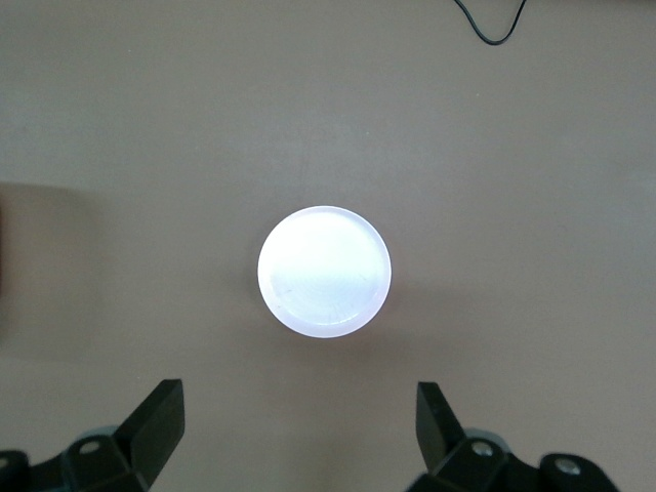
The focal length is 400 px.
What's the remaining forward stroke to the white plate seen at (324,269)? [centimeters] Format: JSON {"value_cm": 40.5}
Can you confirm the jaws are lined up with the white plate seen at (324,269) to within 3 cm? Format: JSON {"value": true}
